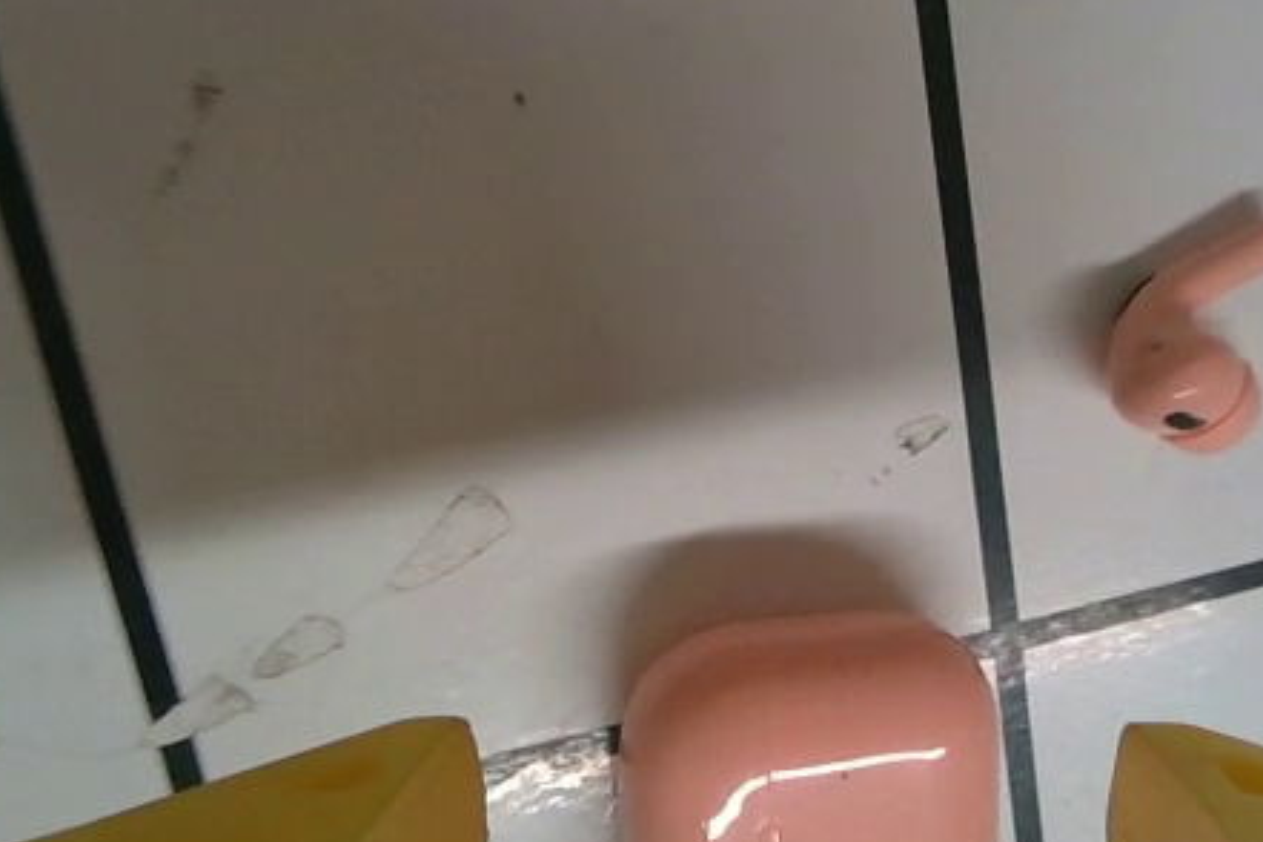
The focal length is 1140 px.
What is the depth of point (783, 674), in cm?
12.4
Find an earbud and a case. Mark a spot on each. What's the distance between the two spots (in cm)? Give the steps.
Earbud: pixel (1187, 356), depth ≈ 13.4 cm
Case: pixel (800, 820), depth ≈ 12.3 cm
Gap across the image ≈ 6.9 cm
Depth gap = 13.4 − 12.3 = 1.1 cm
Total distance = √(gap across the image² + depth gap²) = √(6.9² + 1.1²) = 7.0 cm
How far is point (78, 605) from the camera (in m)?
0.122
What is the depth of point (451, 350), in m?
0.126
